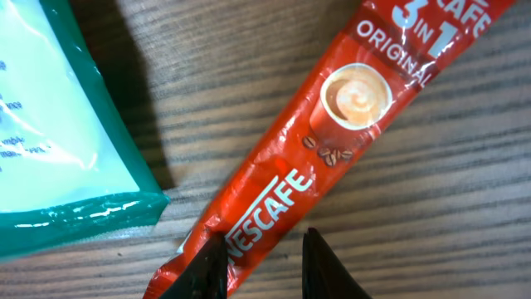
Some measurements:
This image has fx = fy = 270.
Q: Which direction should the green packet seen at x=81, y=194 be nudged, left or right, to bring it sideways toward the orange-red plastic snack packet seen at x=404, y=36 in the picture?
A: right
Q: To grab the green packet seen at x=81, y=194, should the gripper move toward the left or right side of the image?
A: left
